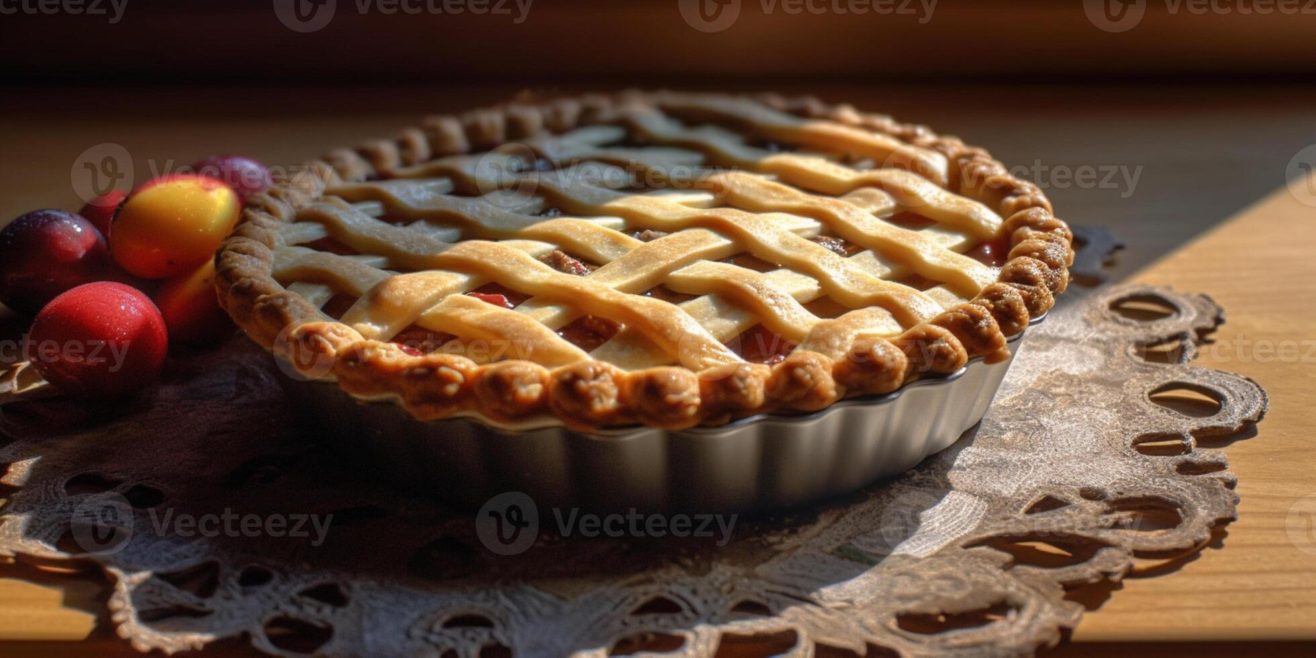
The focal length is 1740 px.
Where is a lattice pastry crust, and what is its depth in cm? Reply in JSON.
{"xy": [644, 262], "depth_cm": 53.4}
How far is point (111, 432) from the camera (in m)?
0.542
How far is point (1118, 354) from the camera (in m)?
0.580
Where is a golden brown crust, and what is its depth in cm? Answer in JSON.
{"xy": [604, 382], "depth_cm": 46.4}
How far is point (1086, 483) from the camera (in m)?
0.505
